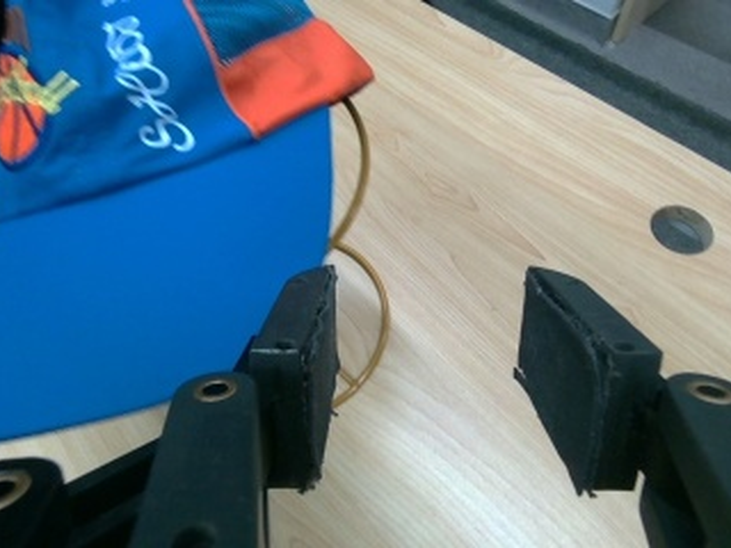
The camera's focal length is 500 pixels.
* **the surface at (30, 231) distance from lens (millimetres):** 146
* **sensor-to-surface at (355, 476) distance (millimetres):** 327
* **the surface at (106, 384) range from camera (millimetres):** 123
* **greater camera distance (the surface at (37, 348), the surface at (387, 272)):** surface at (387, 272)
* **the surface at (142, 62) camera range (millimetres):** 151
